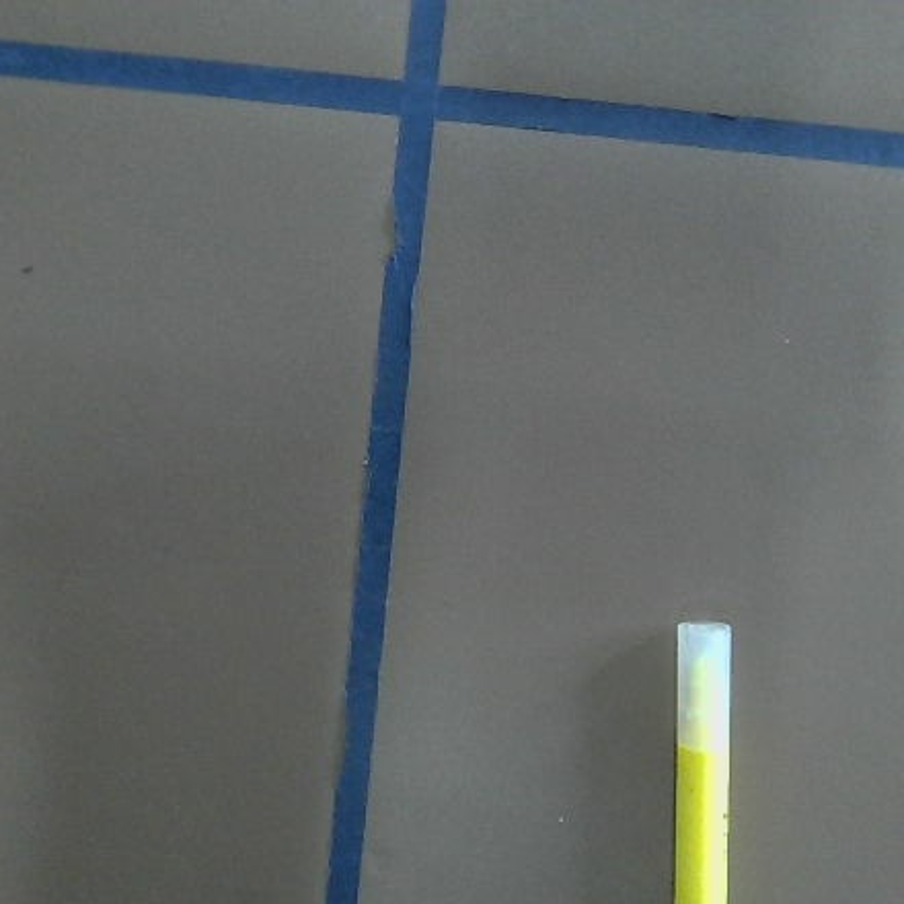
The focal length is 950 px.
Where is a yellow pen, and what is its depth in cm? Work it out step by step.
Location: (703, 642)
Edges: (677, 804), (729, 804)
Span in the image = 729 - 677 = 52 px
Actual span ~ 1.5 cm
Depth = focal length * actual span / span in the image = 950 * 1.5 / 52 = 27.4 cm
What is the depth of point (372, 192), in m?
0.279
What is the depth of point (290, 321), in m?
0.281
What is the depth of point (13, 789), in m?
0.289
